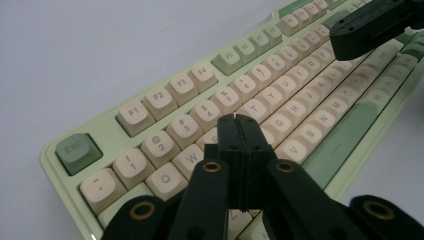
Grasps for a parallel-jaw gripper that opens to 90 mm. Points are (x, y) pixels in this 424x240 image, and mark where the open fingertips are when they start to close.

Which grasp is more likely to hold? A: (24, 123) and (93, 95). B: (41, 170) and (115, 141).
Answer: B

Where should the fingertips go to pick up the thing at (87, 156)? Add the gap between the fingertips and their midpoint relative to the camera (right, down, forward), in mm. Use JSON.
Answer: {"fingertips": [[40, 166], [113, 137]], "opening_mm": 40, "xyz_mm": [-77, 18, 124]}

